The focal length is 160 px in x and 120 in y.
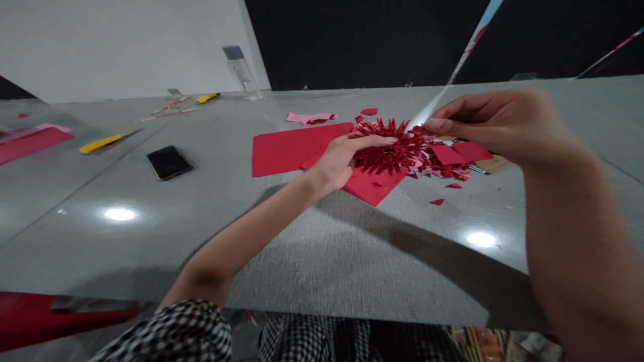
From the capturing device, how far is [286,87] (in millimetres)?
698

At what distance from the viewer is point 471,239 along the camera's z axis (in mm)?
260

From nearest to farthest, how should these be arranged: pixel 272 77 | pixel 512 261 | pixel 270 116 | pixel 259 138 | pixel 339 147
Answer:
pixel 339 147
pixel 512 261
pixel 259 138
pixel 270 116
pixel 272 77

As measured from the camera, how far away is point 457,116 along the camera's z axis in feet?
0.57

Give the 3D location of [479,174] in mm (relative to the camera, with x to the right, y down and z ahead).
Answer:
(336, -22, 343)

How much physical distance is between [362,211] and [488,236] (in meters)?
0.21

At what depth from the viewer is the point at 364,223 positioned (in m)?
0.28

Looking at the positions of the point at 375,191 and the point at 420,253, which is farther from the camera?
the point at 375,191

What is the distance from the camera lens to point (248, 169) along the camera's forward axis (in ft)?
1.31

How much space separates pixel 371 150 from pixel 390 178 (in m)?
0.17

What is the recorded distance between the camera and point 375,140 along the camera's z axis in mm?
175

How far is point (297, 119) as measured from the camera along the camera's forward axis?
525 millimetres

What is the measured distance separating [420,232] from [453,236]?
5.3cm

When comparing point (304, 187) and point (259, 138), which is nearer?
point (304, 187)

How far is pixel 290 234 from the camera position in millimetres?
280

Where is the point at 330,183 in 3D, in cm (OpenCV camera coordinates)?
(0.7, 0.1, 18.7)

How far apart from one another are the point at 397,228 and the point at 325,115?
493mm

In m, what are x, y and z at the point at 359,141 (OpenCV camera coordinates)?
(0.038, -0.058, 0.172)

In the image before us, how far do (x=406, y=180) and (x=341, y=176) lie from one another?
21.6 cm

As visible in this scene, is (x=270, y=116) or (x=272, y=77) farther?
(x=272, y=77)

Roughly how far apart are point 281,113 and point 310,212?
496 millimetres

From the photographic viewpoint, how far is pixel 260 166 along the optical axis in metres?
0.40

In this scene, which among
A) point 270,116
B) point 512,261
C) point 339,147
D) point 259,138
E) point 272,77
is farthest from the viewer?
point 272,77
